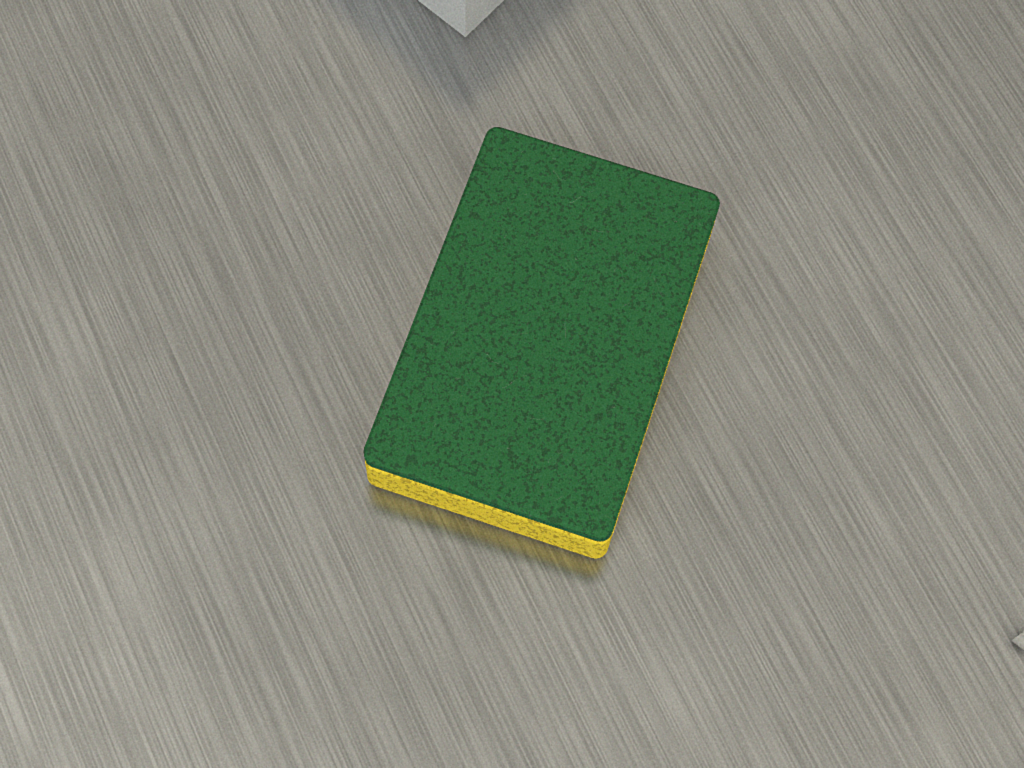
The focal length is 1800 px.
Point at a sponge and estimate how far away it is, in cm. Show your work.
Location: (542, 342)
Edges: (479, 519), (598, 157)
Size in the image = √((598 − 479)² + (519 − 157)²) = 381 px
Physical size ≈ 11.7 cm
Distance = focal length × physical size ÷ size in the image = 1800 × 11.7 ÷ 381 = 55.3 cm
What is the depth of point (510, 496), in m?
0.51
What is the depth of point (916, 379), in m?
0.55
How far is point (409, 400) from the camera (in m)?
0.52
